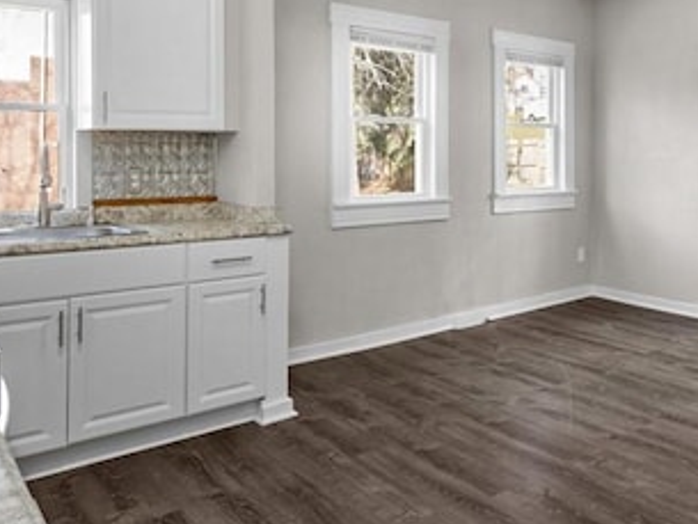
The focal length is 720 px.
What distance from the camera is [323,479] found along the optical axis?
2889 mm

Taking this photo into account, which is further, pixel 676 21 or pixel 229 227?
pixel 676 21

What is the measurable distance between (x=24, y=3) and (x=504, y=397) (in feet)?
9.74

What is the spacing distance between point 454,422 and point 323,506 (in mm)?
933

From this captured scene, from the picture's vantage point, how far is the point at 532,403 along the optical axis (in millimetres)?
3611

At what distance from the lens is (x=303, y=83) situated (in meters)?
4.24

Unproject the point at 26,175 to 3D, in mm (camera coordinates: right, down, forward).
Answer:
(-1481, -420, 3511)

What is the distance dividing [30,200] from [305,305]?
5.25 feet

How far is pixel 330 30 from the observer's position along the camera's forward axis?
14.1ft

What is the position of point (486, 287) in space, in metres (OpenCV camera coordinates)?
(1.02, 0.17, 5.27)

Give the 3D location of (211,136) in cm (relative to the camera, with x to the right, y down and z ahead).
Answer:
(-71, -68, 388)

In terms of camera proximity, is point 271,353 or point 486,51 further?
point 486,51

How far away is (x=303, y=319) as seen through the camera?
14.5 feet

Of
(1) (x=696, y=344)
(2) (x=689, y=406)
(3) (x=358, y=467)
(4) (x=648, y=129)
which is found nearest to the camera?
(3) (x=358, y=467)

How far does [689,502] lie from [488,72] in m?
3.36

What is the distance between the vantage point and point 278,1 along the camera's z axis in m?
4.08

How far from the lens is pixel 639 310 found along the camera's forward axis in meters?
5.46

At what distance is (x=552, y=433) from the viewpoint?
324cm

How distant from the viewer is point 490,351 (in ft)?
14.8

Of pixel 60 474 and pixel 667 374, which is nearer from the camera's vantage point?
pixel 60 474

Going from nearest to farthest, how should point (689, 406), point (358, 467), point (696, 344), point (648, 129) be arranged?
point (358, 467), point (689, 406), point (696, 344), point (648, 129)

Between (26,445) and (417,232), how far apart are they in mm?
2671

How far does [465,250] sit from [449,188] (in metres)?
0.47
